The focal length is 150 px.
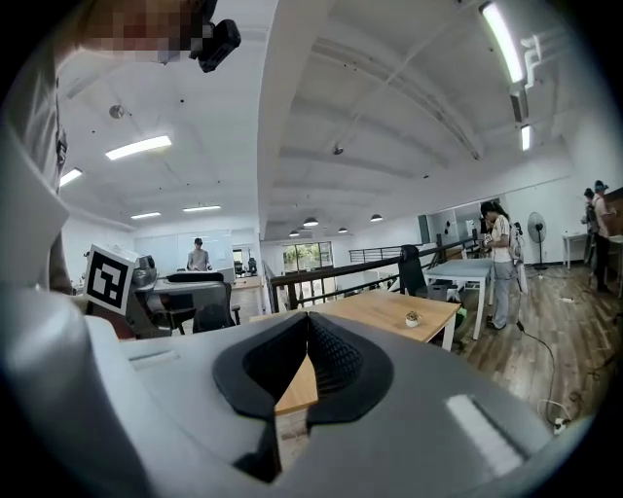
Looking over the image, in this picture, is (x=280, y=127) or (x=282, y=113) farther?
(x=280, y=127)

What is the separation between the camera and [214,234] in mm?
4930

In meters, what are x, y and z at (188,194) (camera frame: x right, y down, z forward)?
(-4.164, -1.714, 4.010)

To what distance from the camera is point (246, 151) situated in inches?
116.04

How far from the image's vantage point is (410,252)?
1.40m

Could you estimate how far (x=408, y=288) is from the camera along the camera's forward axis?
1.28m

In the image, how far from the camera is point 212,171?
3.38m

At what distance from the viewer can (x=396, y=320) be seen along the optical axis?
28.15 inches

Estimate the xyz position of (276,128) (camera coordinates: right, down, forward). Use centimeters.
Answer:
(-25.7, -87.7, 93.3)

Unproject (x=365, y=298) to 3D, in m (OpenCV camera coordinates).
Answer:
(0.465, 0.459, 1.169)

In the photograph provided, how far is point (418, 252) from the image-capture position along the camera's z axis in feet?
4.81

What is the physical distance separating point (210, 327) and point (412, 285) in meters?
2.21

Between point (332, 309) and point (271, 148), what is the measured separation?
1453 mm

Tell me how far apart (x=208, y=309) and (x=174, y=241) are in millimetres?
5007

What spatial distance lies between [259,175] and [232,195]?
12.941 ft

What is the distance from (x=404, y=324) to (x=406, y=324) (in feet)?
0.03

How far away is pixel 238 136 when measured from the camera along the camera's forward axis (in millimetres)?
2472

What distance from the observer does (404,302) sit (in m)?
0.92

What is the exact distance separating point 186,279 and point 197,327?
174.3 centimetres
